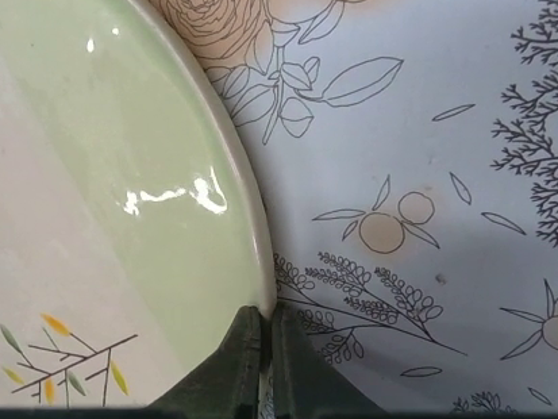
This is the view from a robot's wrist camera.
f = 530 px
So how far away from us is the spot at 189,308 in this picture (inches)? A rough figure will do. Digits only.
6
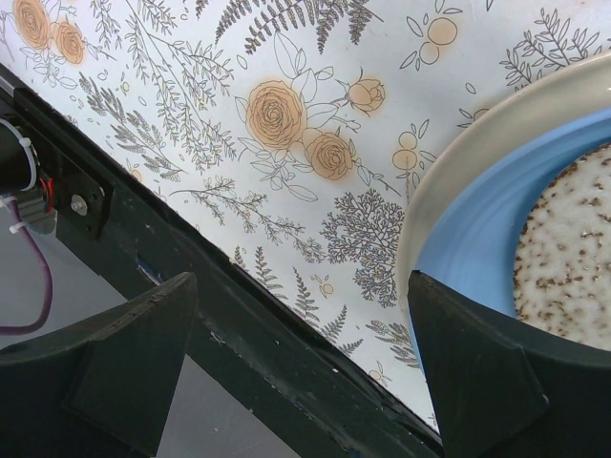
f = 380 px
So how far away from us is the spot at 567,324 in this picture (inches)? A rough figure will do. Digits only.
7
